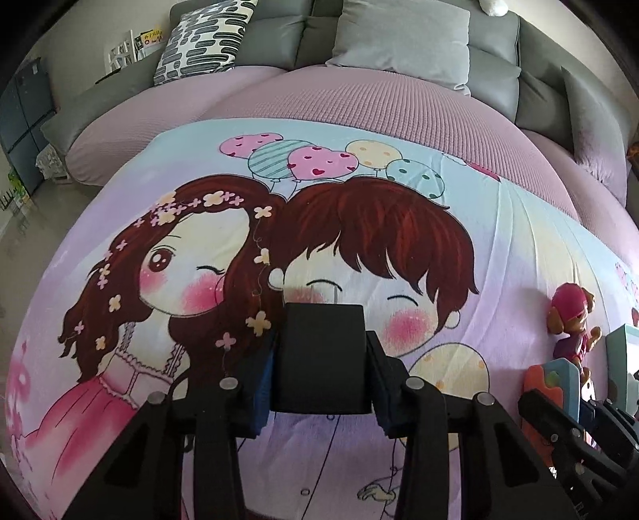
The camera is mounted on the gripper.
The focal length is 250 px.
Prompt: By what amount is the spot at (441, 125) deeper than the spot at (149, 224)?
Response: 138 millimetres

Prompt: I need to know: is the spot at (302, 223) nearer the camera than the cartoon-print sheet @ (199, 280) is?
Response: No

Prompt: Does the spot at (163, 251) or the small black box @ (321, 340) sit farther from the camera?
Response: The spot at (163, 251)

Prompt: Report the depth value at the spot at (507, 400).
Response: 104 millimetres

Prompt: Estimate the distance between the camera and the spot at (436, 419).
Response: 58 millimetres

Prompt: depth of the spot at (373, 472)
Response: 91 millimetres

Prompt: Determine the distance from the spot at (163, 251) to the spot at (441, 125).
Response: 405 millimetres

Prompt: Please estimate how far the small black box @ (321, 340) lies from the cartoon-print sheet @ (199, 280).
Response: 88 millimetres

